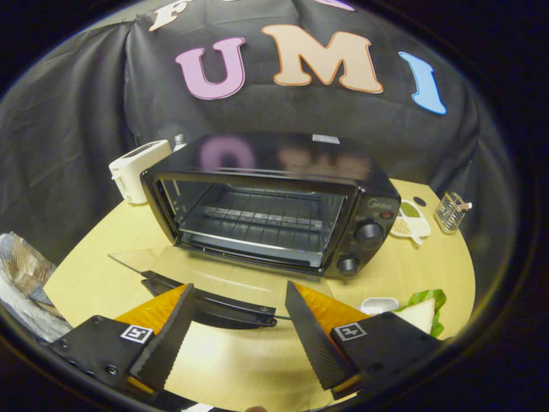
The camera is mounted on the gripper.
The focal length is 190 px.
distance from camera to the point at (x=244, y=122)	0.60 m
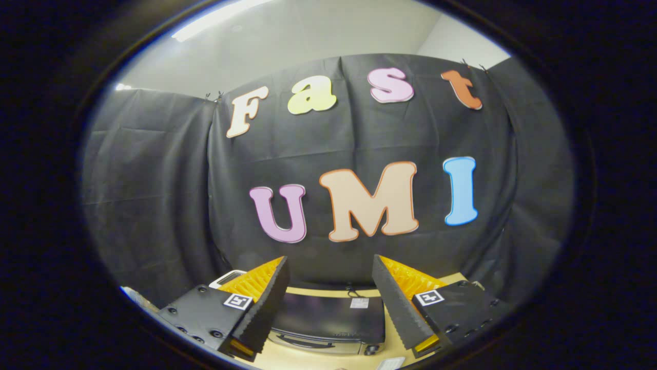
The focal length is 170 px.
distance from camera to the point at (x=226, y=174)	0.75 m
